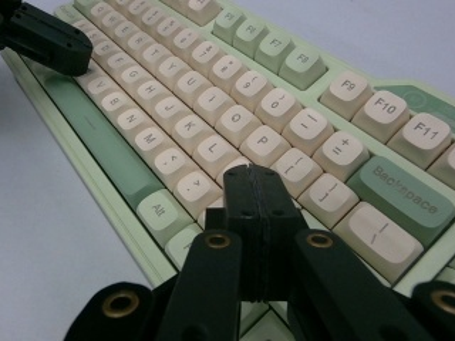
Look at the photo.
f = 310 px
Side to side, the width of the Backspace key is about 0.017 m.
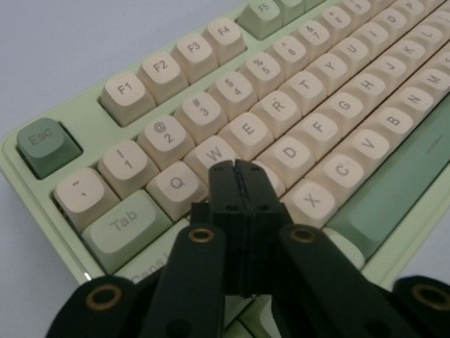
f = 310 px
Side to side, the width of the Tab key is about 0.016 m.
